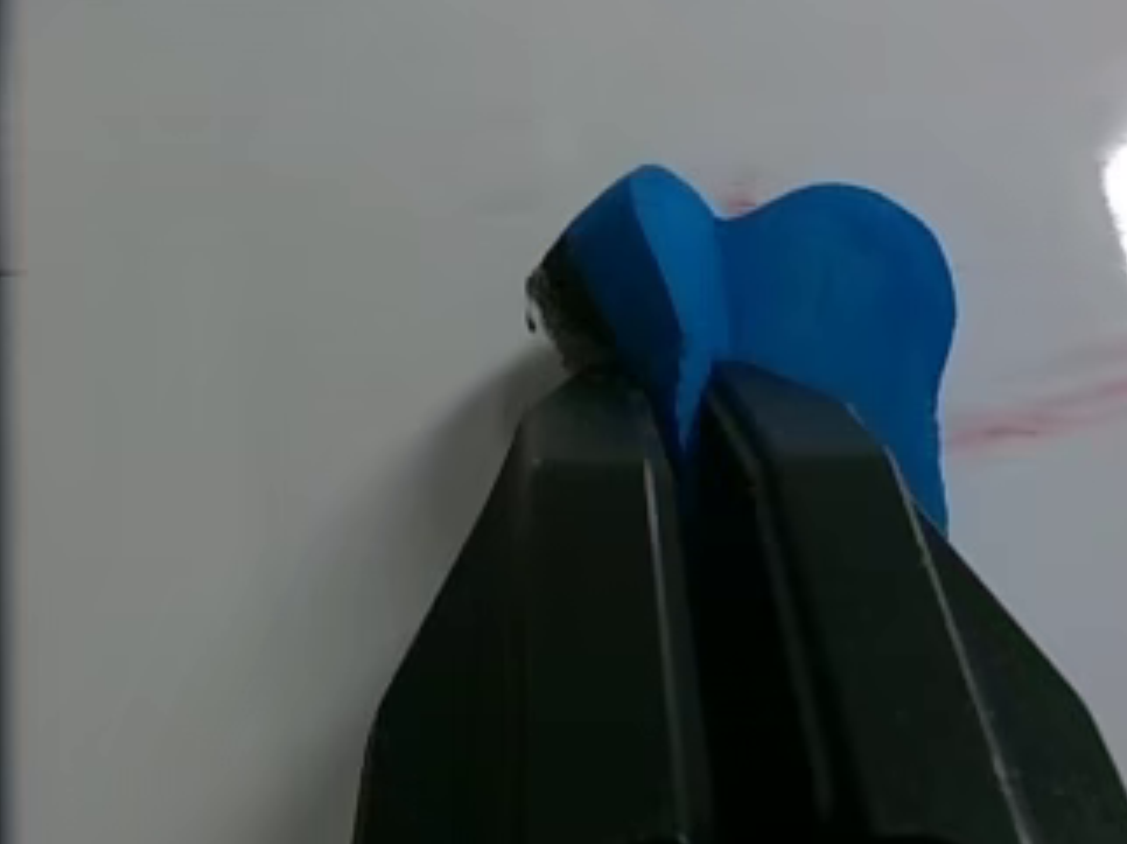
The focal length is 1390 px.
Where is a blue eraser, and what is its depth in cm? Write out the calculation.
Pixel: (824, 288)
Edge pixels: (547, 256), (944, 368)
Size in the image = sqrt((944 - 547)^2 + (368 - 256)^2) = 412 px
Physical size ≈ 3.1 cm
Depth = focal length * physical size / size in the image = 1390 * 3.1 / 412 = 10.5 cm
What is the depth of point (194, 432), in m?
0.11
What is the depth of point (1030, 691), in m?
0.07
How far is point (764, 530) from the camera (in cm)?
7.0
